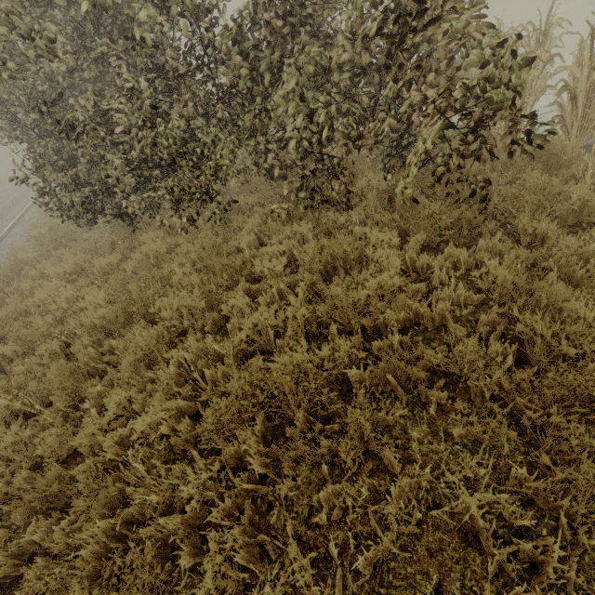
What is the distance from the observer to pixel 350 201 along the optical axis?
5699 millimetres

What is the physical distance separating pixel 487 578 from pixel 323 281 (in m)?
3.47

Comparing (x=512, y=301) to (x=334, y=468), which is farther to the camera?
(x=512, y=301)

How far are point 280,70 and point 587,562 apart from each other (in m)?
6.23

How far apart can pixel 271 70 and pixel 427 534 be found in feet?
19.3

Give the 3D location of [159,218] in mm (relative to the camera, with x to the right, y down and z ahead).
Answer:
(-2215, -1260, 4773)

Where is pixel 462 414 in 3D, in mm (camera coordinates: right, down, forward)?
(1472, 1041, 2654)

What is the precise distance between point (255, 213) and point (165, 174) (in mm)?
2090

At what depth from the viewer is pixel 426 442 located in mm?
2580

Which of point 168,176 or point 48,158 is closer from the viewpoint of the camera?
point 168,176

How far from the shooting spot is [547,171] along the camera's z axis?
14.5 feet

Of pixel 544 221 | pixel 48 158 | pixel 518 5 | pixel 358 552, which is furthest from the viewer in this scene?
pixel 518 5

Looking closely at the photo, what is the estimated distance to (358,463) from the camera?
2.63m

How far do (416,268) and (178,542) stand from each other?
12.7ft

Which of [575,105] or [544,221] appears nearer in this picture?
[544,221]

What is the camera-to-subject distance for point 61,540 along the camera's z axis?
9.01 feet

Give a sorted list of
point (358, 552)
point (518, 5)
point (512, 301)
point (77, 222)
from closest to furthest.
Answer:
1. point (358, 552)
2. point (512, 301)
3. point (77, 222)
4. point (518, 5)

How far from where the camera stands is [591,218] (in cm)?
344

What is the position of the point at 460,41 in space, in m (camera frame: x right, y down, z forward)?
(1.96, -3.08, 3.58)

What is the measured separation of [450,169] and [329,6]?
8.25 feet

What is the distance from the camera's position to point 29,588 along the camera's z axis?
2455 millimetres

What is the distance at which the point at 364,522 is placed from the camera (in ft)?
7.59

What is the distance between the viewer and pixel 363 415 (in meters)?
2.60
